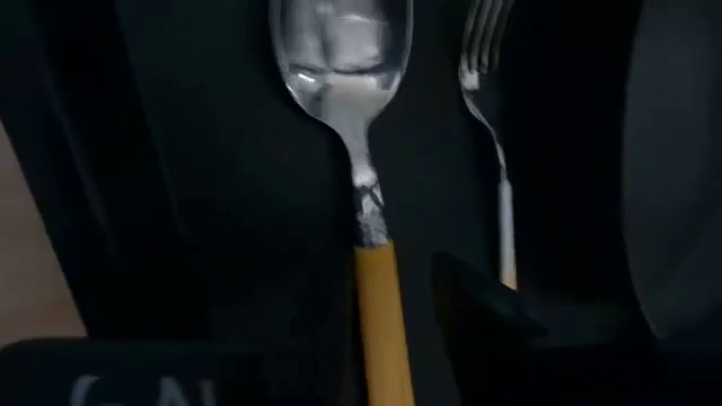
Question: Distance of the spot at pixel (260, 228) from the lens?
Answer: About 0.114 m.

Question: Give an estimate of the distance between the spot at pixel (636, 123) and the spot at pixel (420, 109).
Answer: About 0.163 m, straight-line.

Question: Kindly provide the distance between the spot at pixel (85, 165) and the spot at pixel (260, 228).
Answer: 0.047 m or so.

Question: Which of the spot at pixel (636, 123) and the spot at pixel (85, 165) is the camera farther from?
Answer: The spot at pixel (636, 123) is further.

Question: Depth of the spot at pixel (513, 204) from the viewer?
Answer: 0.177 m, roughly.

